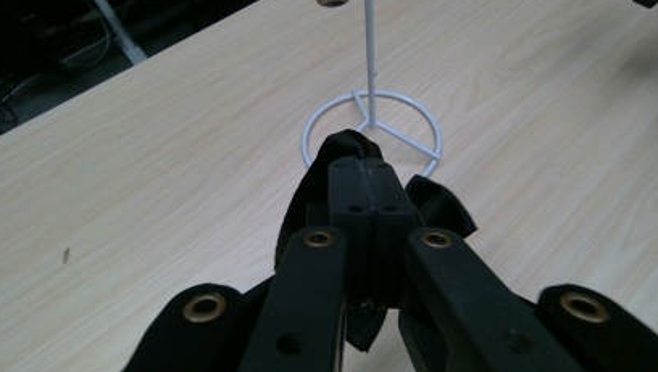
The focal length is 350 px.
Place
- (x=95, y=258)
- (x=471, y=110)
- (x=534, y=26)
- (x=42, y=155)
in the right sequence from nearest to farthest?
(x=95, y=258) < (x=471, y=110) < (x=42, y=155) < (x=534, y=26)

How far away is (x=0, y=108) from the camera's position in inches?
56.86

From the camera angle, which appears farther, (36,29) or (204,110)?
(36,29)

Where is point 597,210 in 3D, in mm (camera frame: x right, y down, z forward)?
(223, 20, 285)

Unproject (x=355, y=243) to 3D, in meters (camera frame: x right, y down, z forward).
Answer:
(0.007, 0.015, 0.088)

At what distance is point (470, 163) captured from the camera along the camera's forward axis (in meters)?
0.32

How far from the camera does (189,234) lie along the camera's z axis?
314mm

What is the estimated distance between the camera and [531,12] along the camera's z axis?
17.45 inches

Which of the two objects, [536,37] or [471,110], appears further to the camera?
[536,37]

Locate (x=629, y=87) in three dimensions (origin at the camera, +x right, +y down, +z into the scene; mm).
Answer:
(311, -102, 355)

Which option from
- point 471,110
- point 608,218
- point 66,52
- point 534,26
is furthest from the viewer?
point 66,52

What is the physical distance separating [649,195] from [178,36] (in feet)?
5.69

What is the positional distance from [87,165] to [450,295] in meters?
0.42

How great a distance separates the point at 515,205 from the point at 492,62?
19.1cm

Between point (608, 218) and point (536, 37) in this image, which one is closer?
point (608, 218)

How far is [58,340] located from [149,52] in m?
1.54

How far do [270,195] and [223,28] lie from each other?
0.30m

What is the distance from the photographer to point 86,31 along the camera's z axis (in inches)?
65.83

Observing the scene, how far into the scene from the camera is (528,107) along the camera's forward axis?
354mm

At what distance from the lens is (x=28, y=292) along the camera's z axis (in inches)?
11.80

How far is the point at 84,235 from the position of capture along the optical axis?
0.33 m

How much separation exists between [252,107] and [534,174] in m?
0.30

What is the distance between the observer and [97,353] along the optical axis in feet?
0.87
